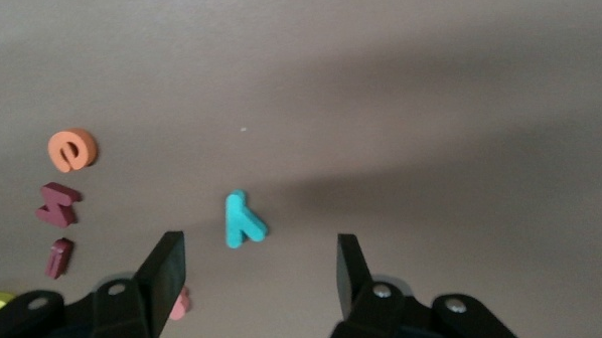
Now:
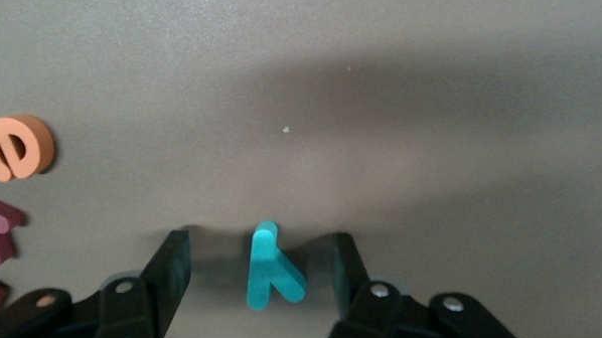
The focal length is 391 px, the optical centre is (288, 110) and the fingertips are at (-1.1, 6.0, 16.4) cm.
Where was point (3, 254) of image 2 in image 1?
[68, 220]
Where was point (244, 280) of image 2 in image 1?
[223, 228]
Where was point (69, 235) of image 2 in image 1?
[110, 206]
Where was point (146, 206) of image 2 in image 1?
[159, 184]
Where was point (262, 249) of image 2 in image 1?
[234, 209]
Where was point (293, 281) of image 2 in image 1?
[256, 228]
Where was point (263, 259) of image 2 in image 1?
[235, 215]
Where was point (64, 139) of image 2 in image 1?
[103, 141]
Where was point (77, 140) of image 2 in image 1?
[111, 142]
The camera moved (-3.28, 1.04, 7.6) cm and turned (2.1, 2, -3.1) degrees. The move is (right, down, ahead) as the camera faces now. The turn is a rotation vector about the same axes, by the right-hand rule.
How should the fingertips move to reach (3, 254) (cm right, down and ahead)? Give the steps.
Match in image 1: (68, 220)
Lens distortion: small
Corrected for the turn = (68, 220) rotated by (-2.1, -2, 3.1) degrees = (41, 225)
Shift in x = 41 - 3 = 38 px
Pixels from centre = 41 - 288 = -247 px
Depth = (focal length * move right - pixels from centre * move ahead) / shift = (391 * (-3.28) - (-247) * 7.6) / 38 = (-1282.48 - (-1877.2)) / 38 = 594.72 / 38 = 15.7 cm
Right of the camera ≈ -11.6 cm
Down from the camera ≈ 5.9 cm
From the fingertips = (right, down, depth) - fingertips = (-11.6, 5.9, 15.7) - (-1.1, 6.0, 16.4) = (-10.5, -0.1, -0.7) cm
Is that point where the fingertips would close? no
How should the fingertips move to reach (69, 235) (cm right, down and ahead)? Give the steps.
Match in image 1: (110, 206)
Lens distortion: small
Corrected for the turn = (110, 206) rotated by (-2.1, -2, 3.1) degrees = (86, 213)
Shift in y = 213 - 235 = -22 px
Pixels from centre = 213 - 110 = 103 px
Depth = (focal length * move down - pixels from centre * move ahead) / shift = (391 * 1.04 - 103 * 7.6) / (-22) = (406.64 - 782.8) / (-22) = -376.16 / (-22) = 17.1 cm
Right of the camera ≈ -9.7 cm
Down from the camera ≈ 5.6 cm
From the fingertips = (right, down, depth) - fingertips = (-9.7, 5.6, 17.1) - (-1.1, 6.0, 16.4) = (-8.6, -0.4, 0.7) cm
Is that point where the fingertips would close? no
